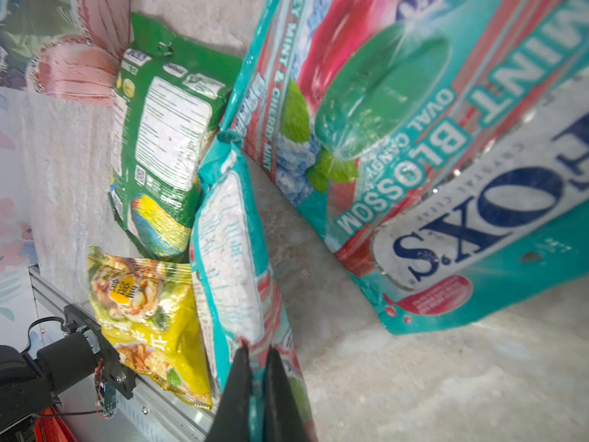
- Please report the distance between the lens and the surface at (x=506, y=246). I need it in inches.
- about 4.0 in
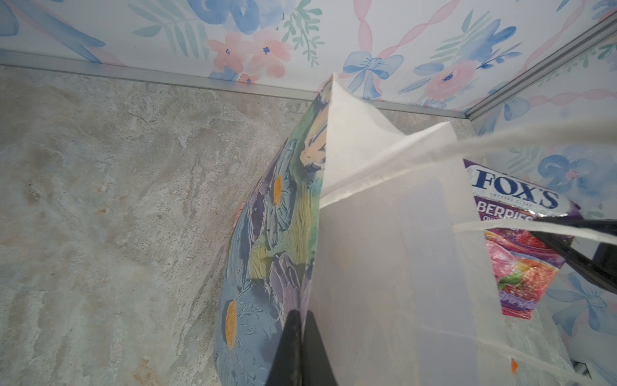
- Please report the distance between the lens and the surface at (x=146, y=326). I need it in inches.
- about 10.4 in
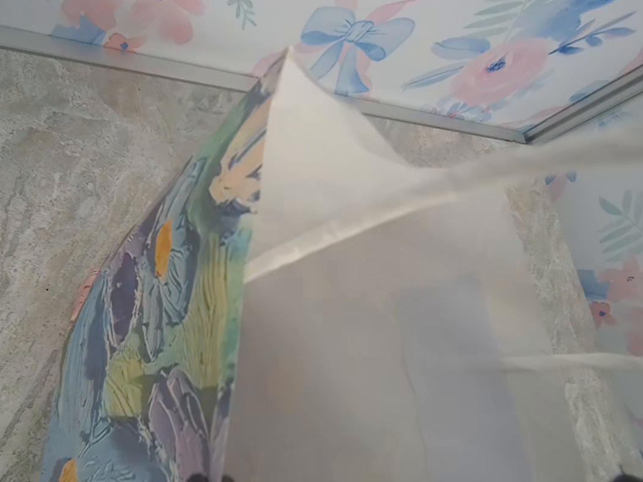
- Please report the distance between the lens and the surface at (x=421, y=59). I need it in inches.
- about 24.0 in
